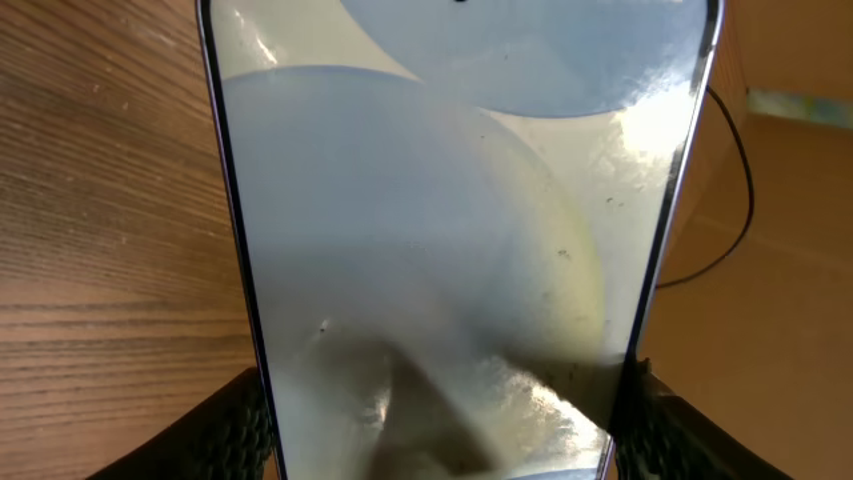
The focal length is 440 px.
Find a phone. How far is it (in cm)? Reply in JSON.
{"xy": [457, 132], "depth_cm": 6.9}
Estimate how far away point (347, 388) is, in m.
0.091
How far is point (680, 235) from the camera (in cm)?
80.1
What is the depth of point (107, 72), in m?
0.196
